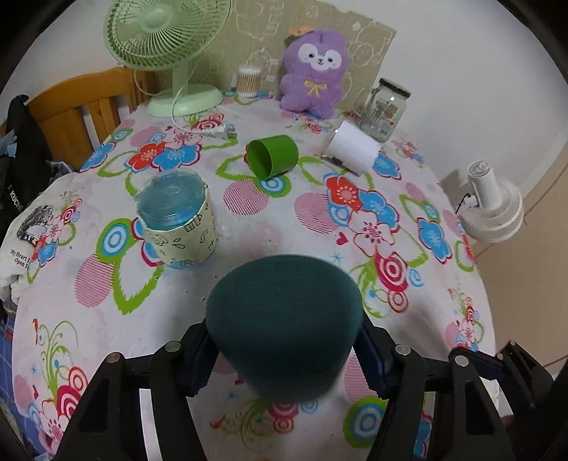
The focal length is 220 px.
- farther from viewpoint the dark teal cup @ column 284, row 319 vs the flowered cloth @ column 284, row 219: the flowered cloth
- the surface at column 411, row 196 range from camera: 33.3 cm
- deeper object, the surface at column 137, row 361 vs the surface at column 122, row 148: the surface at column 122, row 148
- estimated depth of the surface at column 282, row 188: 27.2 cm
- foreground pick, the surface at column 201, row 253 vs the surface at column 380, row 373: the surface at column 380, row 373
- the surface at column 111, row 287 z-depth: 16.2 cm
